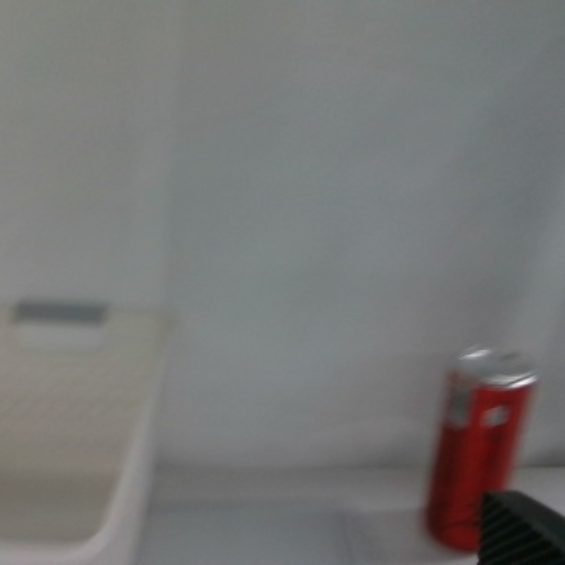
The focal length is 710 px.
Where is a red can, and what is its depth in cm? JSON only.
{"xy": [493, 375], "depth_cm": 46.5}
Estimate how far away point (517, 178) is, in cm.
50.3
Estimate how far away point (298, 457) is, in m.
0.597
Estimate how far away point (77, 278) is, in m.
0.538
